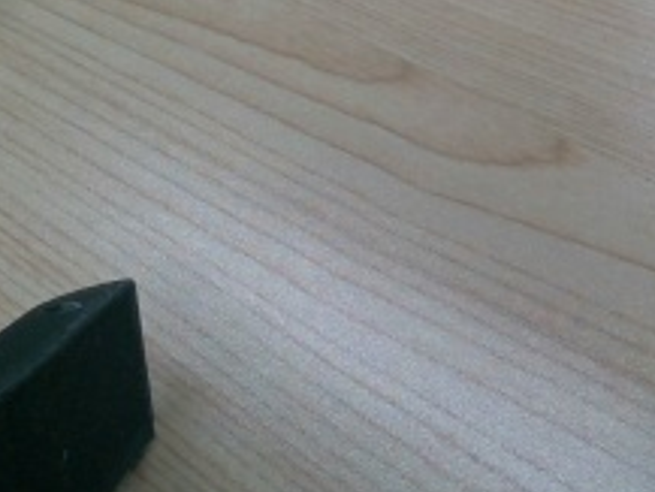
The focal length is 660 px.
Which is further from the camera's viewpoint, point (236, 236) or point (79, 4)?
point (79, 4)

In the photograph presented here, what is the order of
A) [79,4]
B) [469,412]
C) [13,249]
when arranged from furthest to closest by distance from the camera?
[79,4] > [13,249] > [469,412]

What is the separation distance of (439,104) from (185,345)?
0.202ft

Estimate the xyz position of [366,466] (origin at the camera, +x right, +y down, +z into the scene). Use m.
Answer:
(0.006, 0.031, 0.092)

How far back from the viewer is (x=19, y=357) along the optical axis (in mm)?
68

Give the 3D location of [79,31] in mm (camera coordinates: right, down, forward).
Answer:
(-49, -43, 140)

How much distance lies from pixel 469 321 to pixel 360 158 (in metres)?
0.036

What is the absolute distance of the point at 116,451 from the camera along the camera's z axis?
0.079 m

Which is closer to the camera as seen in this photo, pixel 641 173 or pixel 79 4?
pixel 641 173

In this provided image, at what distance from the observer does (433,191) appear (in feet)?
0.367

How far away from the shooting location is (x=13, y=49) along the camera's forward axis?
139mm

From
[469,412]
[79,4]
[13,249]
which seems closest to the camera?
[469,412]

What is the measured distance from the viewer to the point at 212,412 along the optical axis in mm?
99

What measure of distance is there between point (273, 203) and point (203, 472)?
0.147ft

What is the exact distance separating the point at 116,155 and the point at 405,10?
63 mm

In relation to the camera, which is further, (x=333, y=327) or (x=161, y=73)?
(x=161, y=73)

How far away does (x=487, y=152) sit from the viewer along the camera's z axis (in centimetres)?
11.4

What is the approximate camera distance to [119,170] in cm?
12.2

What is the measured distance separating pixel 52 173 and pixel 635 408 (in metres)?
0.105

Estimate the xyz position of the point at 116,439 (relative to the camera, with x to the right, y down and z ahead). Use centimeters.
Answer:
(-2.4, 2.2, 7.9)

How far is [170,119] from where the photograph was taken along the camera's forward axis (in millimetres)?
126

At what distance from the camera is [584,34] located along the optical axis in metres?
0.125

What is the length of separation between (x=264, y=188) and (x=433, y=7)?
5.3 centimetres
